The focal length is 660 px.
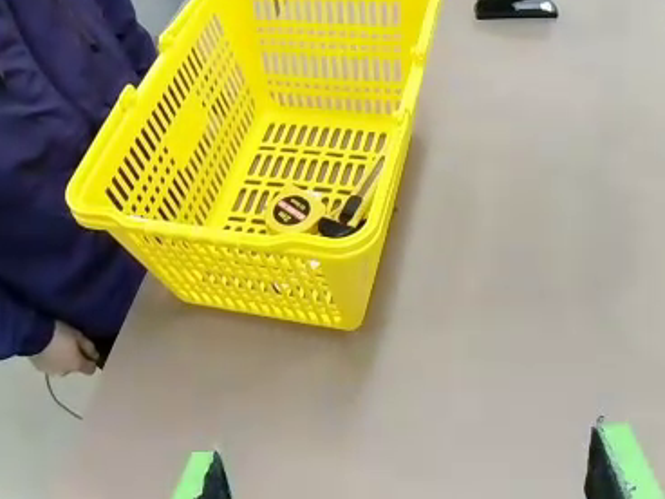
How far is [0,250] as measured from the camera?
71.8 cm

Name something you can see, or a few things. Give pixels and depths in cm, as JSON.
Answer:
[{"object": "round yellow-black tape measure", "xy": [291, 208], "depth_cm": 67.5}, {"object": "basket", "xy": [261, 140], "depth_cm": 77.1}]

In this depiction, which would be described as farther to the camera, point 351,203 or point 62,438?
point 62,438

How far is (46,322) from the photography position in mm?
813

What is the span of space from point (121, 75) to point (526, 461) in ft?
2.167

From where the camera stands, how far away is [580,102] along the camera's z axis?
0.757 m

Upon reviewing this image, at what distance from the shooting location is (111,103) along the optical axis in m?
0.772

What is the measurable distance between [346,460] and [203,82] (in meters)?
0.404

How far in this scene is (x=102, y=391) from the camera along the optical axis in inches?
23.99

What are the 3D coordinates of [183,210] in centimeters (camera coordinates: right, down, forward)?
(-15.1, -3.9, 65.1)

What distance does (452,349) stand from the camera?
1.941 feet

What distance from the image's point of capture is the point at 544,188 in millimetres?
687

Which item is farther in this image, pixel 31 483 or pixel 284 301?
pixel 31 483

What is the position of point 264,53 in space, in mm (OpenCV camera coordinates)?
(-80, -227, 733)

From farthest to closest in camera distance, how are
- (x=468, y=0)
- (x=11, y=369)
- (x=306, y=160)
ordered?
(x=11, y=369) → (x=468, y=0) → (x=306, y=160)

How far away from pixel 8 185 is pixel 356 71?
408mm

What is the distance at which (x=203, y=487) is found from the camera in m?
0.126

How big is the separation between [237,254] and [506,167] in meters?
0.354
